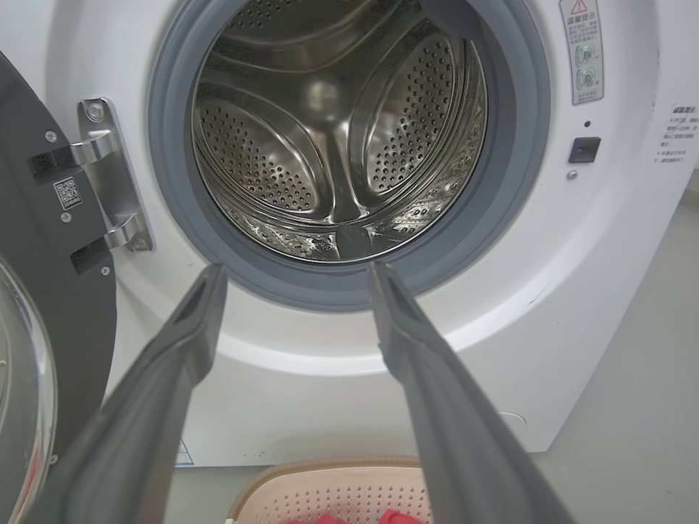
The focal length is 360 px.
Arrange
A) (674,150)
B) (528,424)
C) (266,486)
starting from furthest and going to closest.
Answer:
(528,424) > (266,486) > (674,150)

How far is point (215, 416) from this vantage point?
0.466m

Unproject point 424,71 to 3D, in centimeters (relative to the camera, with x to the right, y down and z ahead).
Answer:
(13.5, -34.5, 66.2)

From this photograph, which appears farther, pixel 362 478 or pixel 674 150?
pixel 362 478

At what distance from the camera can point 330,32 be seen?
59.4 cm

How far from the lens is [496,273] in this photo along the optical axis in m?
0.404

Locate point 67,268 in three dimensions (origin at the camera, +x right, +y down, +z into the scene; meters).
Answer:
(-0.214, 0.005, 0.250)

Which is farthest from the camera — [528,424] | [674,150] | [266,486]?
[528,424]

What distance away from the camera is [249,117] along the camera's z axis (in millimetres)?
660

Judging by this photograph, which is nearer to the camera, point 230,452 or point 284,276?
point 284,276

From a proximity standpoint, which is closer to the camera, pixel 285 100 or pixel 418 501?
pixel 418 501

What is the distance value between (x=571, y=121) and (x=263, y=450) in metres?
0.537

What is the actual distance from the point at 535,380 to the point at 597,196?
23.9 cm

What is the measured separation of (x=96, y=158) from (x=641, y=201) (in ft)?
1.549

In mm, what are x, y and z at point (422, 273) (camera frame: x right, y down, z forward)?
(76, 12, 395)

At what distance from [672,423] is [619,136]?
574 millimetres

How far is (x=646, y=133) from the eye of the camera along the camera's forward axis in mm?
315

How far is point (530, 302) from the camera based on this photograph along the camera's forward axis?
0.405 m

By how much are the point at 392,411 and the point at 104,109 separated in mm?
463

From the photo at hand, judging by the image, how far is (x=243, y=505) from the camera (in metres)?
0.387

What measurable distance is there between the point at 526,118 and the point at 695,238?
1.192m

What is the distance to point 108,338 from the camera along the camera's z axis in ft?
0.973

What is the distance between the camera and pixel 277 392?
44.8cm
